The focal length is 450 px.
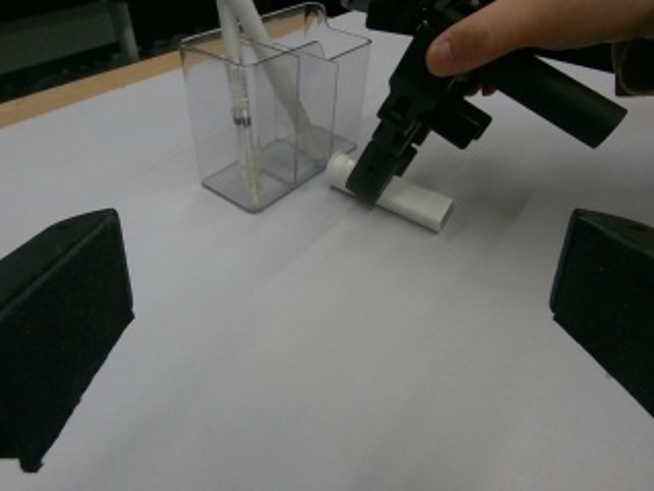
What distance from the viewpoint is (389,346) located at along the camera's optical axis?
0.749 ft

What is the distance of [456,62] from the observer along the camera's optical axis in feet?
0.725

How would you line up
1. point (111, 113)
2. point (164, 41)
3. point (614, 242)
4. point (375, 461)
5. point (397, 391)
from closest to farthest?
point (614, 242)
point (375, 461)
point (397, 391)
point (111, 113)
point (164, 41)

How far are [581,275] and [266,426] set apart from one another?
0.494ft

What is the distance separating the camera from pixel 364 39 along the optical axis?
0.319 m

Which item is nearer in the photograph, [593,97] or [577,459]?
[577,459]

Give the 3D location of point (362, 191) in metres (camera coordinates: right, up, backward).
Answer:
(0.023, 0.036, -0.295)

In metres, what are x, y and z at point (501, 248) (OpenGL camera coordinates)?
(0.112, -0.002, -0.290)

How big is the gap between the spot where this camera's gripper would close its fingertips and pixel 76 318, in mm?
58

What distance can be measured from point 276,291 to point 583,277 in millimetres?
186

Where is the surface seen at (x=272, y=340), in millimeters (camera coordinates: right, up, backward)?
(-28, -49, -227)

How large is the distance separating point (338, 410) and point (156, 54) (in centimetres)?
242.2

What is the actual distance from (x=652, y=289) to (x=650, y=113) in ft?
1.595

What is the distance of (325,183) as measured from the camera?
1.101 ft

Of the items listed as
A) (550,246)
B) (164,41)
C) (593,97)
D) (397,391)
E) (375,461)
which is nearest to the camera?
(375,461)

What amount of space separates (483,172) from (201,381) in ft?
0.868

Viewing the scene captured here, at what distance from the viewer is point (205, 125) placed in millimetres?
282

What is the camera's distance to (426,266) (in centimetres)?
27.3

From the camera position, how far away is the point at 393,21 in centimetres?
26.9

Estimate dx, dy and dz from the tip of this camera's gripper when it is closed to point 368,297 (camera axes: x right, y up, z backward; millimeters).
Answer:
(23, -34, -144)

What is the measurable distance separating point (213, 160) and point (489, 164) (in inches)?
8.65

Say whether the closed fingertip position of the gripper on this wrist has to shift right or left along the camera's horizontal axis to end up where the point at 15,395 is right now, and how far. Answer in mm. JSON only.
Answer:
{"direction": "left", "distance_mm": 41}

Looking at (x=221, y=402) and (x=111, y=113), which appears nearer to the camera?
(x=221, y=402)

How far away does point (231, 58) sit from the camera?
282mm

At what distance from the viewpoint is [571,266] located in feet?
0.285

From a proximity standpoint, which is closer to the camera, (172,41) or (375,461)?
(375,461)

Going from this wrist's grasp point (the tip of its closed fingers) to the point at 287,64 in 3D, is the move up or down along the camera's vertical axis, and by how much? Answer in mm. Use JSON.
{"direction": "up", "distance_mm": 101}
